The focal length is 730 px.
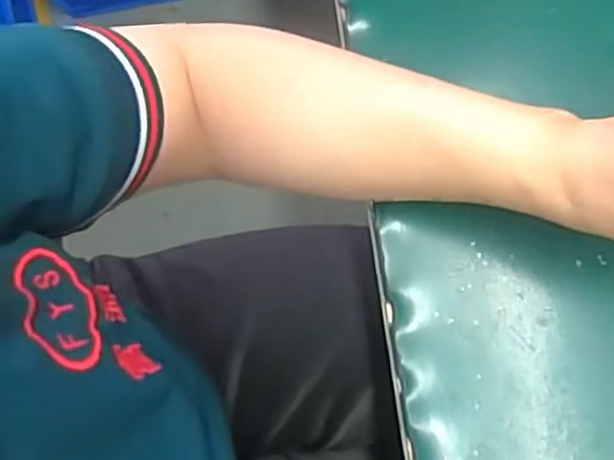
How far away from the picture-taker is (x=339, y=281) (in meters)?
0.430

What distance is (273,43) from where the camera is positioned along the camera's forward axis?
0.339 metres

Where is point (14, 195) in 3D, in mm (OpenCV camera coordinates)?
(-102, -13, 279)

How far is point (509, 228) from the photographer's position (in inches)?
13.35

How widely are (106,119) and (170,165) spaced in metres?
0.050

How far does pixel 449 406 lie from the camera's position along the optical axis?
32.9cm

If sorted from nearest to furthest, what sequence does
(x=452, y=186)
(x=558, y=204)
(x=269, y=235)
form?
(x=558, y=204)
(x=452, y=186)
(x=269, y=235)

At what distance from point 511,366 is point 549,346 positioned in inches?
0.78

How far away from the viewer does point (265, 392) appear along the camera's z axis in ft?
1.429

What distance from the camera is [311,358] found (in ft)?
1.360

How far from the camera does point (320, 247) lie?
458 mm

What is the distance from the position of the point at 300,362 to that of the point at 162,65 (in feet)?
0.596

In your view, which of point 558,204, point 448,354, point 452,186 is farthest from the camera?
point 448,354

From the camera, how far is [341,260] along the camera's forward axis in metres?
0.442

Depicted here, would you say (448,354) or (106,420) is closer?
(106,420)

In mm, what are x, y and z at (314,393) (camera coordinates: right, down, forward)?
(6, 92, 421)

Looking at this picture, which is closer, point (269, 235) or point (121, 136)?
point (121, 136)

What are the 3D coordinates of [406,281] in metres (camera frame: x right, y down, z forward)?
(0.048, 0.024, 0.343)

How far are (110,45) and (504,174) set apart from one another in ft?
0.580

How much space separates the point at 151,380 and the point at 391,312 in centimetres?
11.0

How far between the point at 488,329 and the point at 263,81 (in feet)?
0.502

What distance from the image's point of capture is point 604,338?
0.322 metres

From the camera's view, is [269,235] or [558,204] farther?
[269,235]
